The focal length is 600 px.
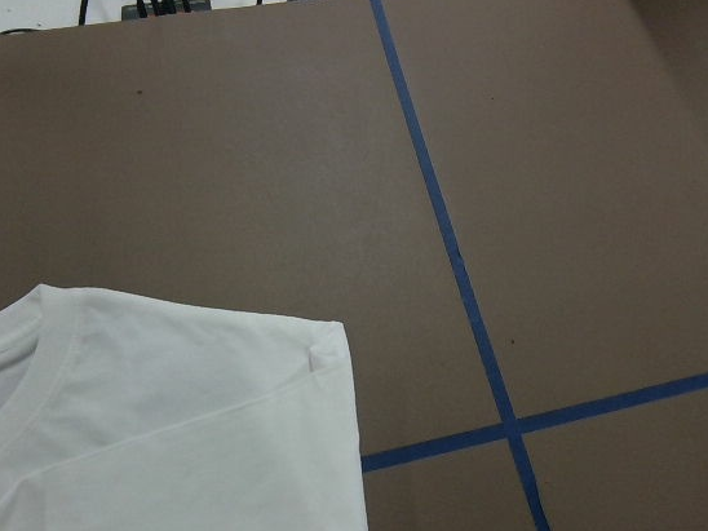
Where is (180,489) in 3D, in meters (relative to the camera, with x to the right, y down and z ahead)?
(-0.107, 0.138, 0.366)

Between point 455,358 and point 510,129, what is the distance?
207 millimetres

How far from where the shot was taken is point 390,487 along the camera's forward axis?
14.93 inches

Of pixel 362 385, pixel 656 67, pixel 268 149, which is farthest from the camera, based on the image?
pixel 656 67

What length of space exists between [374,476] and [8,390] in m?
0.24

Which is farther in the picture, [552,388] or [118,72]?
[118,72]

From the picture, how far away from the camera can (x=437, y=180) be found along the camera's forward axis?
0.48 meters

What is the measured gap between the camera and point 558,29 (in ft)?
1.82

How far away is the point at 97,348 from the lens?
0.40 m

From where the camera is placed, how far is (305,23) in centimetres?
53.2

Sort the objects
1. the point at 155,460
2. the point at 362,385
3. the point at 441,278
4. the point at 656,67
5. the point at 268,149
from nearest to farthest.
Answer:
the point at 155,460 → the point at 362,385 → the point at 441,278 → the point at 268,149 → the point at 656,67

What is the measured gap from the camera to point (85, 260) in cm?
42.5

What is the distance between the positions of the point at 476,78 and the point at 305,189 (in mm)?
187

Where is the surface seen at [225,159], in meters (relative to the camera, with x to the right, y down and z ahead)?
(-0.101, -0.083, 0.468)

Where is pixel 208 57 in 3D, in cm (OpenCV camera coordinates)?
(-12.3, -17.6, 50.8)

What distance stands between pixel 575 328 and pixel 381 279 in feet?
0.47

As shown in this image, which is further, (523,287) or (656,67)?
(656,67)

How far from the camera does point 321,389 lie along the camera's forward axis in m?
0.40

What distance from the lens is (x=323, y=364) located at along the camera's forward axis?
40.7 centimetres

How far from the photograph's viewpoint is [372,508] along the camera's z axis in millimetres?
373

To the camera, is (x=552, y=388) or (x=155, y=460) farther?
(x=552, y=388)

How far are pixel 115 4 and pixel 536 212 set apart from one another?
1.670 feet

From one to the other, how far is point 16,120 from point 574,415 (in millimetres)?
472
